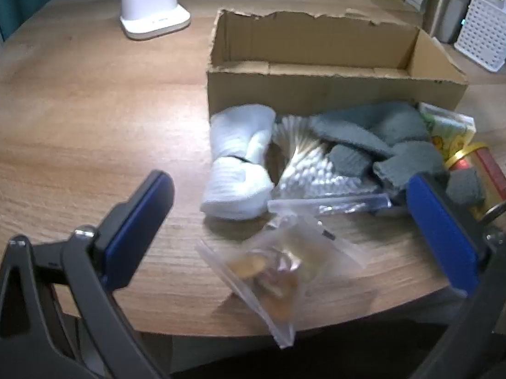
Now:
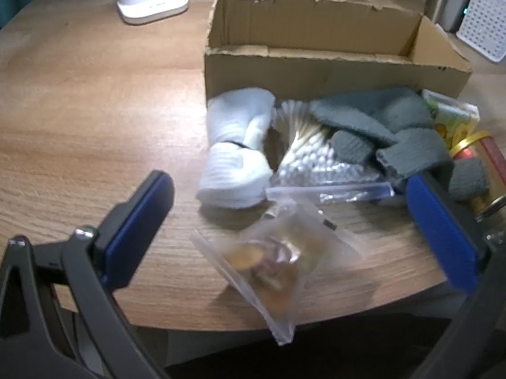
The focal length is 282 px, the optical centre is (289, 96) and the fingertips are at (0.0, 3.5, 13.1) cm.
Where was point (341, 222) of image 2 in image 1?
[340, 233]
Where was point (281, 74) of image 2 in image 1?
[281, 90]
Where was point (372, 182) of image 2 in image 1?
[370, 194]
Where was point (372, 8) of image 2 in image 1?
[370, 23]
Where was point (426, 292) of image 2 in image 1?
[425, 299]
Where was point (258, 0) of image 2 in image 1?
[259, 17]
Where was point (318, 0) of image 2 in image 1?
[317, 16]
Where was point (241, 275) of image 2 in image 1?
[244, 283]
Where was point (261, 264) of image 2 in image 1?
[263, 272]
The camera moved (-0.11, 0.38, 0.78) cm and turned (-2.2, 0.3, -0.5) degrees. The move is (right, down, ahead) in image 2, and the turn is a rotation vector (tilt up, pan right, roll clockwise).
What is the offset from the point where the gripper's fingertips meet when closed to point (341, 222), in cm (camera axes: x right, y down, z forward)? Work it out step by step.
Match in image 1: (340, 233)
Lens distortion: too large to triangulate
Depth by eye ~ 18.4 cm
Right of the camera ~ 3.7 cm
Down from the camera ~ 9.0 cm
Offset = (right, down, depth) - fingertips = (3.7, 9.0, 18.4) - (0.0, 3.5, 13.1) = (3.7, 5.5, 5.3) cm
Between the fingers? no
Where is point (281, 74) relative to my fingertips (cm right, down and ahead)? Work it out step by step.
Match in image 1: (281, 90)
Lens distortion: small
Without the rotation = (281, 90) rotated by (2.2, -0.3, 0.5) degrees = (280, 79)
Disparity in y = 79 - 74 = 5 px, too small to triangulate
Depth by eye ~ 21.4 cm
Right of the camera = (x - centre x) * depth / focal length = (281 - 289) * 21.4 / 282 = -0.6 cm
Down from the camera = (y - centre y) * depth / focal length = (74 - 96) * 21.4 / 282 = -1.7 cm
Offset = (right, down, depth) - fingertips = (-0.6, -1.7, 21.4) - (0.0, 3.5, 13.1) = (-0.6, -5.2, 8.3) cm
Between the fingers? no
